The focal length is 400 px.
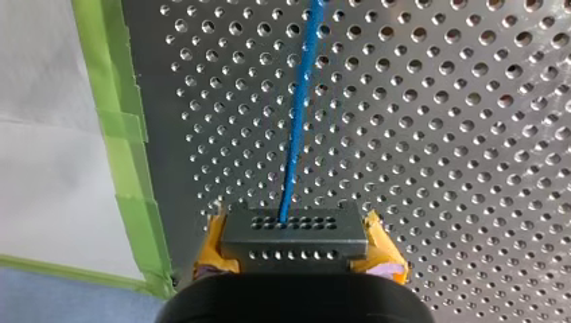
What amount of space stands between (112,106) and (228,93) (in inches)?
4.09

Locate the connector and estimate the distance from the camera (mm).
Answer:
[295,232], 116 mm

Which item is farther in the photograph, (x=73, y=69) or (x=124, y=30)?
(x=73, y=69)

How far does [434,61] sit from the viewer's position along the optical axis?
261mm

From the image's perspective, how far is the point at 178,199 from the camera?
38.0 centimetres

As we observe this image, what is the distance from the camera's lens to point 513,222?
0.315 metres

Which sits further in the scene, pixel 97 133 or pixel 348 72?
pixel 97 133

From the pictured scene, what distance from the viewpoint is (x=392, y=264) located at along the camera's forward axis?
0.370 feet

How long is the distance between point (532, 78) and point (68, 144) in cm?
37.7

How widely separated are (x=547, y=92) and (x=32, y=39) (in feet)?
1.232

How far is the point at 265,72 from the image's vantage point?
29.0 cm

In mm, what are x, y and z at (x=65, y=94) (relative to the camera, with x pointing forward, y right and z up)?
(343, -187, 66)

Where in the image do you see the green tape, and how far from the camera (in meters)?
[128, 155], 0.363 meters

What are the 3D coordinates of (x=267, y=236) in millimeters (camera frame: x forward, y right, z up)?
(114, -6, -18)

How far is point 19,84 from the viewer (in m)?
0.353

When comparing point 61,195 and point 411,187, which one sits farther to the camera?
point 61,195

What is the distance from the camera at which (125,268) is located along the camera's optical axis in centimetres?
46.7

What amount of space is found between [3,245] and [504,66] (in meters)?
0.564

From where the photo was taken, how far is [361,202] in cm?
33.6
